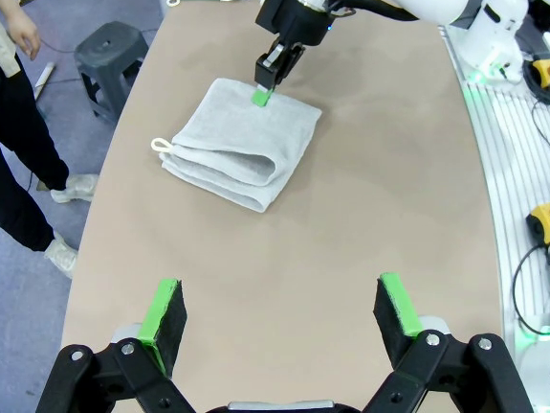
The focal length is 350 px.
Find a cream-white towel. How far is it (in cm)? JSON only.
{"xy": [238, 149], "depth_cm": 47.1}
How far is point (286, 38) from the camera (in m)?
0.409
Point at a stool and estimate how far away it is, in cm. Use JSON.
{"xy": [109, 57], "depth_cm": 122.3}
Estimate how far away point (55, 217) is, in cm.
136.4
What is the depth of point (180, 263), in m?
0.422
